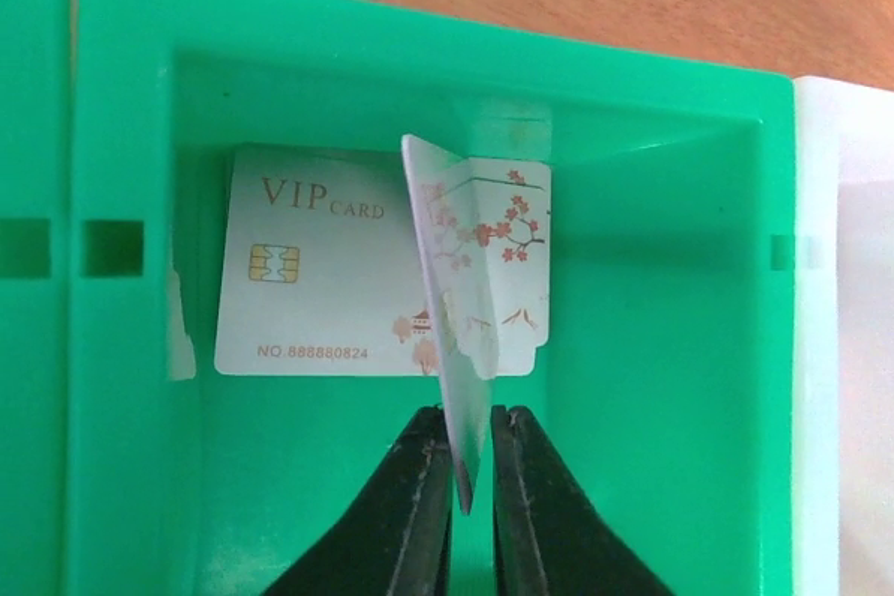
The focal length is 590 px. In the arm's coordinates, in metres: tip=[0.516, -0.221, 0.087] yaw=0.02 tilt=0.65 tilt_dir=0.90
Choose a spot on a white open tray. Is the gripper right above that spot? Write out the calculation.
White open tray: at (879, 328)
Where the gripper would land: (370, 368)
Offset right in the image ≈ 0.177 m
Offset up in the image ≈ 0.004 m
Image right, in the arm's axes = (cos(yaw), sin(yaw)) = (cos(0.02), sin(0.02)) = (1.000, 0.020)
Image up, in the arm's axes = (-sin(yaw), cos(yaw)) = (-0.020, 1.000)
Move = offset right × image right + offset up × image up = 0.177 × (1.000, 0.020) + 0.004 × (-0.020, 1.000) = (0.177, 0.008) m
Goal = tip + move = (0.516, -0.221) + (0.177, 0.008) = (0.693, -0.213) m
Distance to move = √(0.177² + 0.008²) = 0.177 m
Lined up (within 0.02 m)? 0.177 ≥ 0.02, so no
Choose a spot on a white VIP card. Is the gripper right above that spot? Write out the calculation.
White VIP card: at (318, 273)
Where the gripper would land: (370, 368)
Offset right in the image ≈ -0.015 m
Offset up in the image ≈ 0.024 m
Image right, in the arm's axes = (cos(yaw), sin(yaw)) = (cos(0.02), sin(0.02)) = (1.000, 0.020)
Image up, in the arm's axes = (-sin(yaw), cos(yaw)) = (-0.020, 1.000)
Move = offset right × image right + offset up × image up = -0.015 × (1.000, 0.020) + 0.024 × (-0.020, 1.000) = (-0.015, 0.024) m
Goal = tip + move = (0.516, -0.221) + (-0.015, 0.024) = (0.501, -0.197) m
Distance to move = √((-0.015)² + 0.024²) = 0.028 m
Lined up (within 0.02 m)? 0.028 ≥ 0.02, so no
